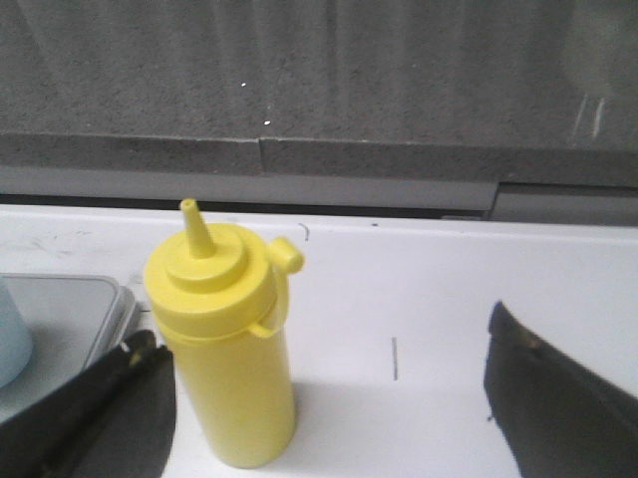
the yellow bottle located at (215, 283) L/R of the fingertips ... left
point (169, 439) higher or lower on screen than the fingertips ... lower
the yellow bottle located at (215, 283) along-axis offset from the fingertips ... 95 millimetres
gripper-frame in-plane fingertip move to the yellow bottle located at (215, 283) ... 48 millimetres to the left and 28 millimetres down
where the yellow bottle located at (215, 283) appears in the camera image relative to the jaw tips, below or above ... above
